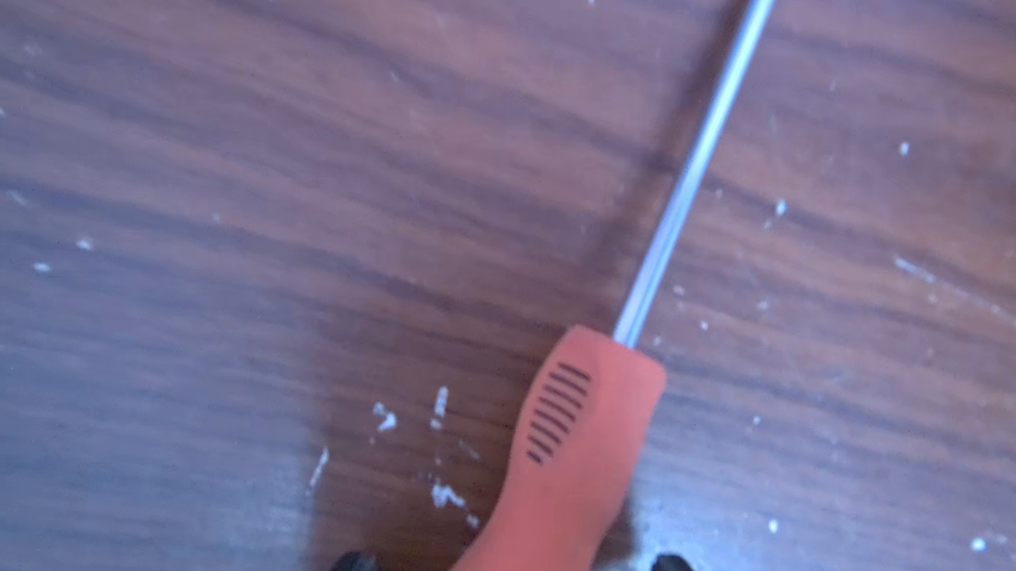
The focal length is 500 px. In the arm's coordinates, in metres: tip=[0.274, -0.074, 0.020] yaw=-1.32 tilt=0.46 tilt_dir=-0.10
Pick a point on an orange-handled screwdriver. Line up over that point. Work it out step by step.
Orange-handled screwdriver: at (565, 459)
Going straight down, the gripper lands at: (506, 561)
Gap right in the image ≈ 0.006 m
Gap up in the image ≈ 0.024 m
Image right, in the arm's axes = (cos(yaw), sin(yaw)) = (cos(-1.32), sin(-1.32)) = (0.248, -0.969)
Image up, in the arm's axes = (-sin(yaw), cos(yaw)) = (0.969, 0.248)
Move = gap right × image right + gap up × image up = 0.006 × (0.248, -0.969) + 0.024 × (0.969, 0.248) = (0.025, 0.000) m
New position = tip + move = (0.274, -0.074) + (0.025, 0.000) = (0.299, -0.074) m
Distance to move = √(0.025² + 0.000²) = 0.025 m
Lined up before the move (within 0.02 m)? 0.025 ≥ 0.02, so no
